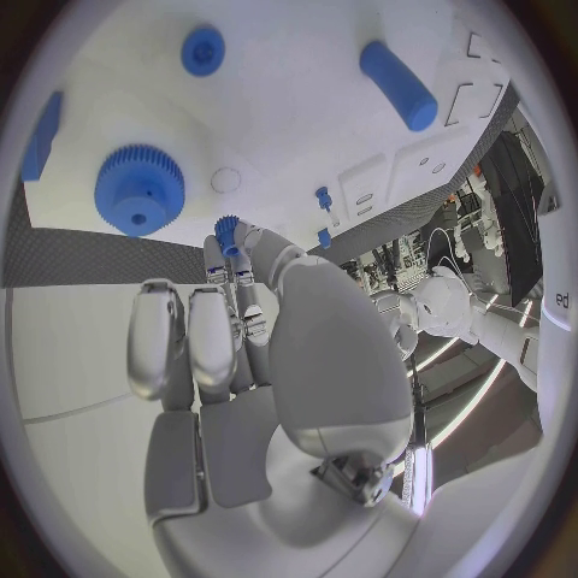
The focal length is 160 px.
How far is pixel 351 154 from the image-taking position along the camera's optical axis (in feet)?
0.409

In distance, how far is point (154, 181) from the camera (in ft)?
0.230

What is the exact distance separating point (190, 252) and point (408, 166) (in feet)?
0.983

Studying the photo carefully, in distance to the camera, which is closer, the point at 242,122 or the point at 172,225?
the point at 242,122

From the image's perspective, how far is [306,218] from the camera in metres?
0.220

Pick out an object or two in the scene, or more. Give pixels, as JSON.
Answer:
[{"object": "small blue gear", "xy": [226, 230]}, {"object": "large blue gear", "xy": [139, 192]}]

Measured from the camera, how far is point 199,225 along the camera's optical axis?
15.3 cm

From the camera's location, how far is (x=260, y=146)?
96mm

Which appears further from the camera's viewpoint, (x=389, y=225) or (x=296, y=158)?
(x=389, y=225)

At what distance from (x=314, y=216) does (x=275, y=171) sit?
111 mm

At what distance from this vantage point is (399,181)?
0.173 metres

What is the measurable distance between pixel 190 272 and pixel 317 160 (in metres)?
0.243

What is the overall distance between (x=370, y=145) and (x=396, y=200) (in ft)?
0.557

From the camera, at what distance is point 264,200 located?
0.508 feet

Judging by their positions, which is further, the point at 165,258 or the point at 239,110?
the point at 165,258

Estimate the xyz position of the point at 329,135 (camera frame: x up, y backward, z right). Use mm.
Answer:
(94, -100, 35)

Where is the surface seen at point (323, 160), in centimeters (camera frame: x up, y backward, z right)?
(9.2, -12.6, 3.6)

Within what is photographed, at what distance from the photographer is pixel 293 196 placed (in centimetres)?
16.5
